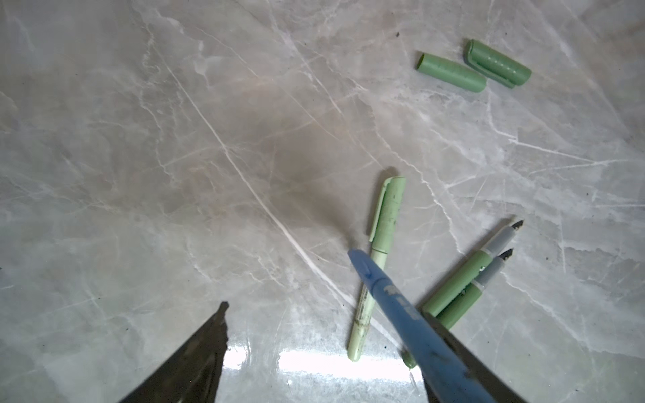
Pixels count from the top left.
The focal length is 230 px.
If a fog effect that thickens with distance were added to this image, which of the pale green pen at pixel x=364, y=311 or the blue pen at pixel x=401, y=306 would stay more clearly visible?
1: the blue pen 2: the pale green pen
1

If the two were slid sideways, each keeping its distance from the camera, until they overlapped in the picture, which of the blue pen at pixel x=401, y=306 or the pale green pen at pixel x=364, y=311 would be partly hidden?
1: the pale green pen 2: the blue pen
1

